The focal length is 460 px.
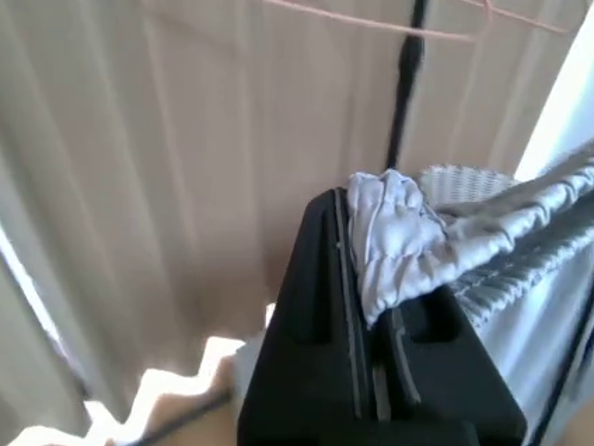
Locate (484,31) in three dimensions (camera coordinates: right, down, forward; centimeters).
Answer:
(39.3, -40.4, 94.0)

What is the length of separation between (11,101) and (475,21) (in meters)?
0.831

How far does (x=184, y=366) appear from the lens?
106.2cm

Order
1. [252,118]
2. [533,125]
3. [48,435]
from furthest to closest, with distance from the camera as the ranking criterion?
[533,125]
[48,435]
[252,118]

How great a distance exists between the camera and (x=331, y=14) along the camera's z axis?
0.738m

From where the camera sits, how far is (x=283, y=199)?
0.945 meters

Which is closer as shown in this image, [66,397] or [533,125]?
[66,397]

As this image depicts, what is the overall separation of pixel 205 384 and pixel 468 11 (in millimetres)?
997

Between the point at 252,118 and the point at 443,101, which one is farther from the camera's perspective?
the point at 443,101

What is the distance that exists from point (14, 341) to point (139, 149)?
1.291ft

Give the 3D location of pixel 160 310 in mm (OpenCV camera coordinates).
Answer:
(-268, 171, 912)

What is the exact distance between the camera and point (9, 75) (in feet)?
1.889

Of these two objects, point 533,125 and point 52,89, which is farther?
point 533,125

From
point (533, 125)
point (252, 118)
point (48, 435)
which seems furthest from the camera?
point (533, 125)

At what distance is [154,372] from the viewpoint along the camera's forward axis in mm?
1058

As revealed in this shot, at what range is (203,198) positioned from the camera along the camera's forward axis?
2.704ft

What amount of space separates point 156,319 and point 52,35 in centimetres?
55.3

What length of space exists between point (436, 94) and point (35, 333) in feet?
2.908

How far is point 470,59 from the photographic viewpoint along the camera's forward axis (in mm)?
968

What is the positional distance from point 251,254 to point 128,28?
19.71 inches

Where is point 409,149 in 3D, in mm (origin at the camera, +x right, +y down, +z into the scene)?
(259, -171, 1040)

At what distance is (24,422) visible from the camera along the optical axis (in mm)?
947

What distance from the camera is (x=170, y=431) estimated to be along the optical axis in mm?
1014
